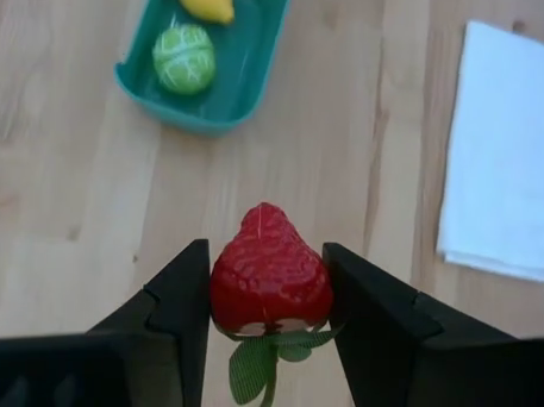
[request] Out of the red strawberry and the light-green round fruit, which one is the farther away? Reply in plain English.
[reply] The light-green round fruit, I'd say.
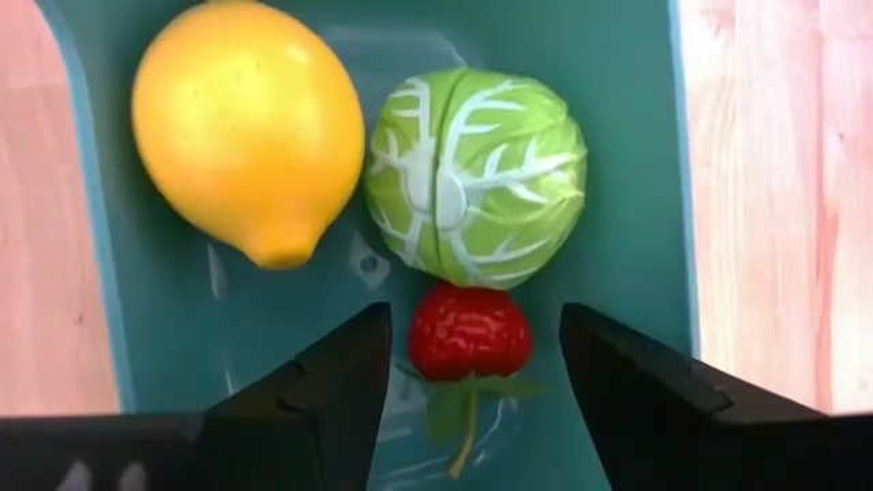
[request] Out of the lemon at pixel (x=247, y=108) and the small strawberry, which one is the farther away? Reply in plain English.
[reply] The small strawberry, I'd say.
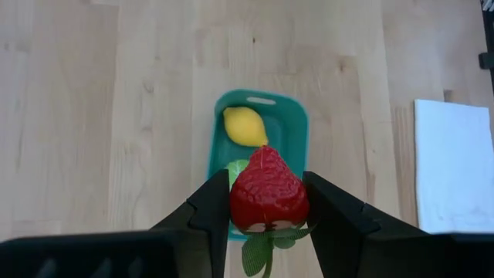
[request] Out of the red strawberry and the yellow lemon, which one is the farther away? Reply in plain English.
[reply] The yellow lemon, I'd say.
